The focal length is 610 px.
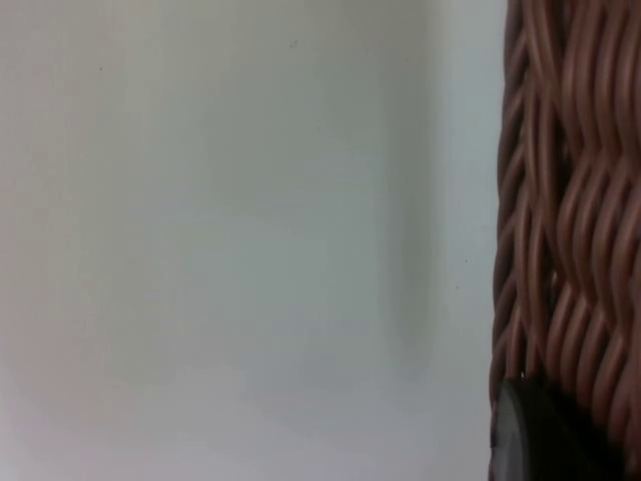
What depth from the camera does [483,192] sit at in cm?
33.6

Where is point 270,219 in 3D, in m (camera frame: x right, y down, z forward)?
(-0.024, -0.014, 0.277)

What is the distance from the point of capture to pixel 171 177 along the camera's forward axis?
0.252m

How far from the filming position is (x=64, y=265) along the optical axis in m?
0.239

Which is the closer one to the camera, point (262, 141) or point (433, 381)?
point (262, 141)

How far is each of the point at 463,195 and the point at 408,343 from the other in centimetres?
8.4

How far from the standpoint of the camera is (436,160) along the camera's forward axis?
315 mm

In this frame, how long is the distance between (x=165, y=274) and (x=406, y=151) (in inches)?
5.15

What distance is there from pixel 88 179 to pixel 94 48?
49 millimetres

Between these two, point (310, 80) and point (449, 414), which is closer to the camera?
point (310, 80)

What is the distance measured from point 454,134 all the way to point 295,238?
0.339 ft

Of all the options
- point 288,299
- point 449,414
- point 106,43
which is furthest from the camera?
point 449,414

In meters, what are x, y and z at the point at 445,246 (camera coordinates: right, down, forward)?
(0.065, -0.003, 0.330)

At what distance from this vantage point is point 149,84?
24.2cm

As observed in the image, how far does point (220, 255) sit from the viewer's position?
0.269 m

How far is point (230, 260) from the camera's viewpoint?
0.891ft

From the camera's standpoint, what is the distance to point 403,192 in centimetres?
30.9

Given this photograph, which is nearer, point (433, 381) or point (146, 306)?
point (146, 306)

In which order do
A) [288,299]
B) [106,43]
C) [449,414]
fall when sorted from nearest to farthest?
[106,43] < [288,299] < [449,414]

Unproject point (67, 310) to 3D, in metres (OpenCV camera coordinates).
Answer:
(-0.101, 0.023, 0.243)

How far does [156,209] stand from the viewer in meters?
0.252

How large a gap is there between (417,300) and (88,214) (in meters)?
0.171

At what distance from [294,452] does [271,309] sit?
7.8 cm
